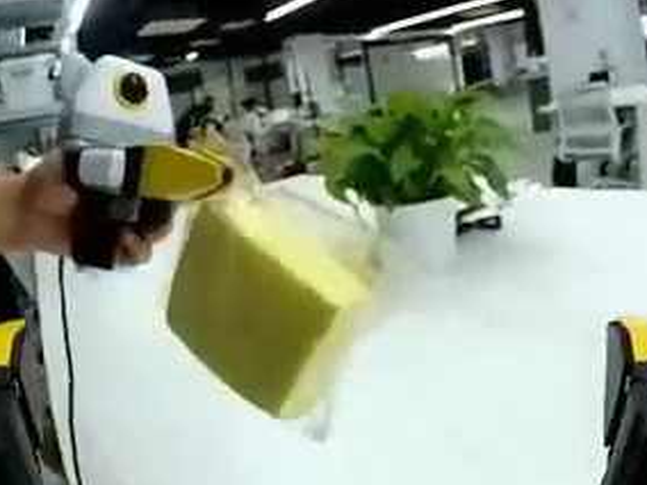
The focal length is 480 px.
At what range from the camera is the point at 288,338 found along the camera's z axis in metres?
0.180

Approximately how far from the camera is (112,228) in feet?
0.965

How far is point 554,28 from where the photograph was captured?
180.52 inches

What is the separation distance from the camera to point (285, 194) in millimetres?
1680

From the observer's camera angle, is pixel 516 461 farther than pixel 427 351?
No

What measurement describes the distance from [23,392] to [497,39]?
19.213ft

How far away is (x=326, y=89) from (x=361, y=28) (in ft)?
2.921

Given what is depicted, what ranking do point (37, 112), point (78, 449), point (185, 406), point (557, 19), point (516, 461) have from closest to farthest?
point (516, 461), point (78, 449), point (185, 406), point (37, 112), point (557, 19)

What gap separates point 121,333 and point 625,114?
3220 mm

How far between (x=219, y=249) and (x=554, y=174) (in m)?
3.624

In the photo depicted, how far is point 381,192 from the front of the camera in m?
0.807

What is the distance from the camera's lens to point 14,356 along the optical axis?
9.3cm

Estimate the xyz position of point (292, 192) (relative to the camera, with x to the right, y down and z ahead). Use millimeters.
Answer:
(-108, -176, 1694)

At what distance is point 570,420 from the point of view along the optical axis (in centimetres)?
39.9

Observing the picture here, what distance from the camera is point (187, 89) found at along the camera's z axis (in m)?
5.362

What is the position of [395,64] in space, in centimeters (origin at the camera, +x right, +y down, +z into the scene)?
(84.3, -203.3, 525.8)

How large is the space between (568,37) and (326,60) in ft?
9.338

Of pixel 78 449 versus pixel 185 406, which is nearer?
pixel 78 449

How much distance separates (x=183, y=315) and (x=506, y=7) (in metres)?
5.914

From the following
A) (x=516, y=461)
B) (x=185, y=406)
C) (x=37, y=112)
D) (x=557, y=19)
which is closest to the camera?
(x=516, y=461)

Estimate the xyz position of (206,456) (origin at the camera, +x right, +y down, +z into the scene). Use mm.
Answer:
(-116, 228, 456)

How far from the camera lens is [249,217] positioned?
0.202 metres
